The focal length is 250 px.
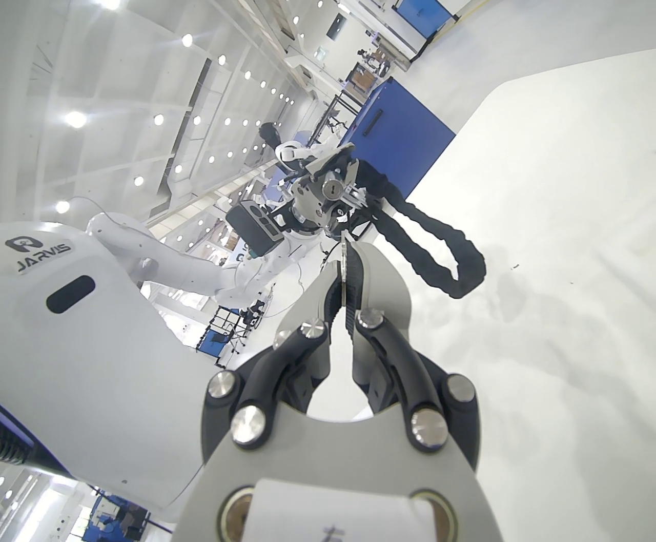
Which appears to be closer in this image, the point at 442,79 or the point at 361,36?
the point at 442,79

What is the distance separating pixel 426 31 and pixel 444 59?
70.04 inches

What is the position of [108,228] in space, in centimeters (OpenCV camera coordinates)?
(-44.5, -6.3, 45.7)

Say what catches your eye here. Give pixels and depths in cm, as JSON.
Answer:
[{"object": "keyhole", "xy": [332, 191], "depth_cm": 27.9}]

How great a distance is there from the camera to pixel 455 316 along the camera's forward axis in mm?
378

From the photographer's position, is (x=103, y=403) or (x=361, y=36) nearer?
(x=103, y=403)

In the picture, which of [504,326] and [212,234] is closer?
[504,326]

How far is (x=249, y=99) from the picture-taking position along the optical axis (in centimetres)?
600.4

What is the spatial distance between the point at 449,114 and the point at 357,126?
5.648ft

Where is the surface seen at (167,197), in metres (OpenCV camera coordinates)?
(-3.794, -1.453, 5.468)

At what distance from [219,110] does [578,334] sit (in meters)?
6.975

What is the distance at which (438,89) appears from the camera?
2.965m

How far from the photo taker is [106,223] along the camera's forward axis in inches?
18.06

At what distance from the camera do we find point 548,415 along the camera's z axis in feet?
0.736

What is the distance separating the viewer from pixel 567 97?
1.324 feet

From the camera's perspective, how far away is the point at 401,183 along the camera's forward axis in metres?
1.244

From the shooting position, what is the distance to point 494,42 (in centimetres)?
227.1

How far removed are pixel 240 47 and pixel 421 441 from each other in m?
7.066
